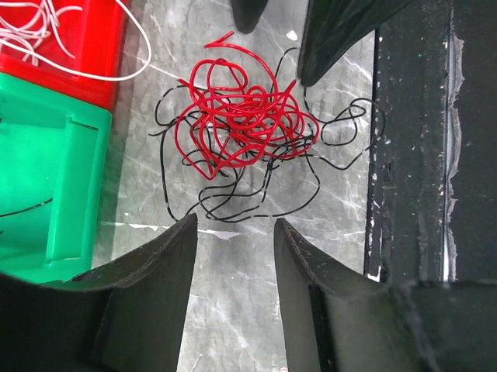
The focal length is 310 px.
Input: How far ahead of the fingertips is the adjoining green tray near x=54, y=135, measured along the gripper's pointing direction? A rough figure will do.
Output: The adjoining green tray near x=54, y=135 lies ahead of the gripper tips, along the gripper axis, by 101 millimetres.
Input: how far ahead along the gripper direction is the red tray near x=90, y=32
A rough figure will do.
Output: Counting only the direction the gripper points, the red tray near x=90, y=32 is ahead of the jaw tips by 130 millimetres.
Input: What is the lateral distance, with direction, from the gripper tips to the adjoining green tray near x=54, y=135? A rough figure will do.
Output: The arm's lateral step to align the jaws with the adjoining green tray near x=54, y=135 is 149 millimetres to the left.
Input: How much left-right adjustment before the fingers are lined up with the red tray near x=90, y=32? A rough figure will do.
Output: Measured left/right from the fingertips, the red tray near x=90, y=32 sits 103 millimetres to the left.
